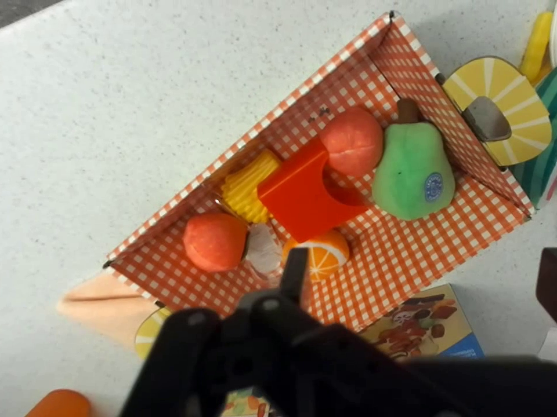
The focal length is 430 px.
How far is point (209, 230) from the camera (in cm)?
34.1
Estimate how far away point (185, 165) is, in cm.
38.1
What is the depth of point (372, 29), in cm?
24.6
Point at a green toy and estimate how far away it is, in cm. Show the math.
Location: (415, 180)
Endpoints: (405, 219), (429, 122)
Span in the image = sqrt((429 - 405)^2 + (219 - 122)^2) = 100 px
Actual span: about 7.8 cm
Distance from the camera = focal length * actual span / span in the image = 430 * 7.8 / 100 = 33.5 cm
